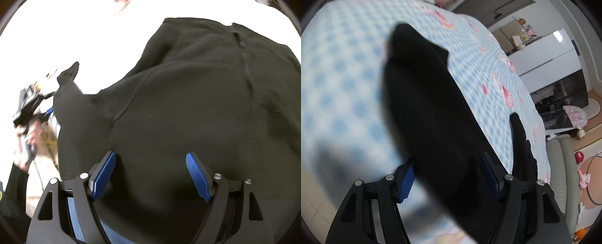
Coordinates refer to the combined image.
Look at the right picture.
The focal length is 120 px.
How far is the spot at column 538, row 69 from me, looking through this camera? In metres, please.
1.33 metres

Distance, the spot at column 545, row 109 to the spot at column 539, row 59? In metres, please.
0.96 metres

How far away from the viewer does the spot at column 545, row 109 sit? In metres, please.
1.67 metres

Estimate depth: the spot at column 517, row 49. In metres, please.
1.37 metres

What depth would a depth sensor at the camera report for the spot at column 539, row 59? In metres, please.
1.23 metres

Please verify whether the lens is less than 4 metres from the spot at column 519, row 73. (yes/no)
Yes

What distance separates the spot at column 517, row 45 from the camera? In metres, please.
1.31 metres

